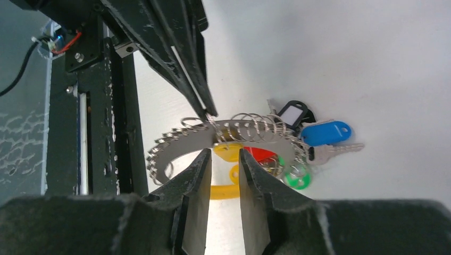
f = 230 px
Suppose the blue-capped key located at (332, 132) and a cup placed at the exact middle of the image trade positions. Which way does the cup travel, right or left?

right

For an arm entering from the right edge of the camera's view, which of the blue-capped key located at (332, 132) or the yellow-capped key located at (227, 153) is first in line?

the blue-capped key

